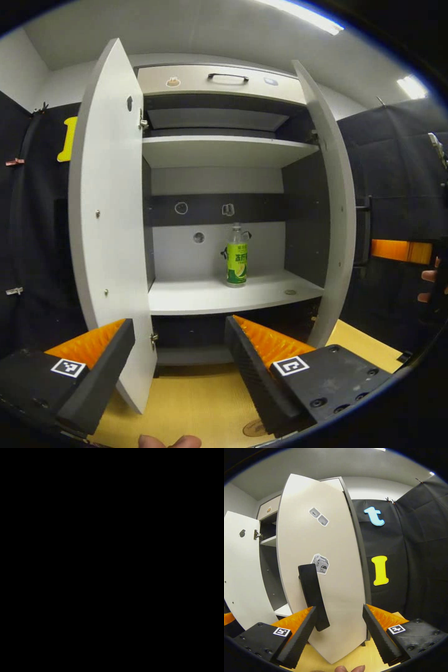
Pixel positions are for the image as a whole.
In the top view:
(1) In this picture, how far from the camera is the green-labelled bottle located at (x=236, y=260)? Answer in cm. Return JSON.
Solution: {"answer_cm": 59}
(2) Guess how far the surface at (x=233, y=339) is from the lens. Answer in cm. Return JSON.
Solution: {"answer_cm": 12}
(3) Less than 30 centimetres from the camera: is that where the surface at (x=231, y=308) is? Return JSON.
Solution: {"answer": false}
(4) From where this photo was taken, how far away is the surface at (x=313, y=172)? Answer in cm. Return JSON.
Solution: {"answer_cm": 55}
(5) camera-to-surface at (x=278, y=193) minus camera-to-surface at (x=226, y=372)? Answer in cm. Return JSON.
Solution: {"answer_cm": 28}
(6) What's the camera's distance to the surface at (x=157, y=153)? Answer in cm. Return JSON.
Solution: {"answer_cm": 50}
(7) Roughly how far is the green-labelled bottle located at (x=236, y=260) from the surface at (x=231, y=308) in the actual scene? Answer in cm. Return JSON.
Solution: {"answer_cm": 18}
